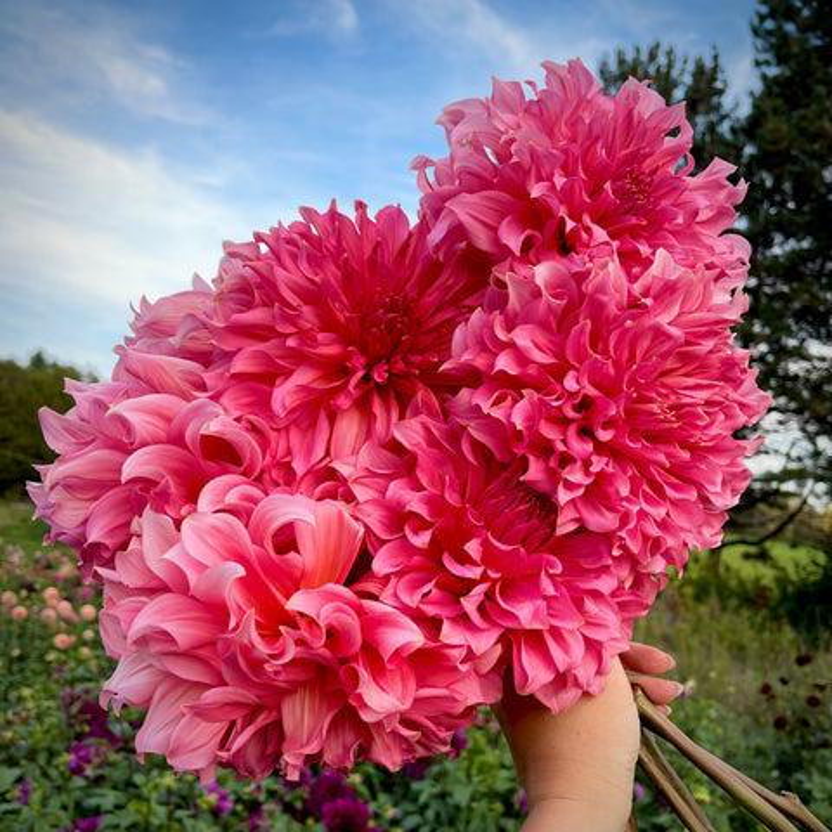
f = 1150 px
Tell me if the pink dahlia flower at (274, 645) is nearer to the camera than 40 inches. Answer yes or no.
Yes.

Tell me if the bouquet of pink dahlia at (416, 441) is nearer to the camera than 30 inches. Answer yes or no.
Yes.

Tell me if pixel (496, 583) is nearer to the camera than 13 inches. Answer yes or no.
No.

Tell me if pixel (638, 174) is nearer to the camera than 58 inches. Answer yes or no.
Yes.

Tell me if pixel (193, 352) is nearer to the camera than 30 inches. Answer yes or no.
Yes.

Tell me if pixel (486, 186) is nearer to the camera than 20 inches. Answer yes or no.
No.

